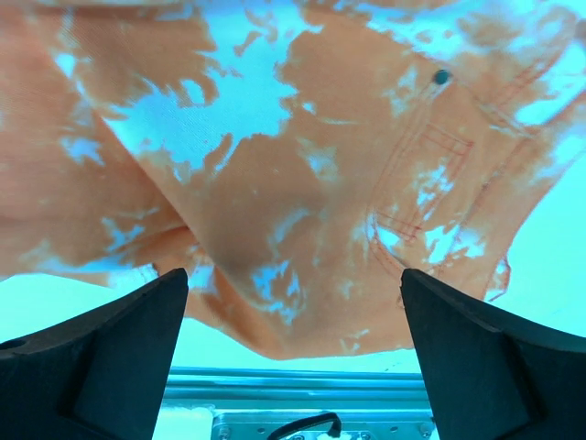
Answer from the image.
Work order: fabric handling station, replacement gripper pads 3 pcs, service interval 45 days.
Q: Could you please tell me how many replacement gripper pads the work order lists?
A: The work order lists 3 pcs of replacement gripper pads.
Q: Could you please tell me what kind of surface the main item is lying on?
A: A plain, pale turquoise surface
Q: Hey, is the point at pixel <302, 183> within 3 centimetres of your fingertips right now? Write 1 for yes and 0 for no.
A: 0
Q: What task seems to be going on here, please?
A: Handling a piece of fabric
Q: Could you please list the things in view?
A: A brown and bright blue piece of stitched fabric, two black gripper fingers, a pale turquoise surface, and a dark cable at the bottom.
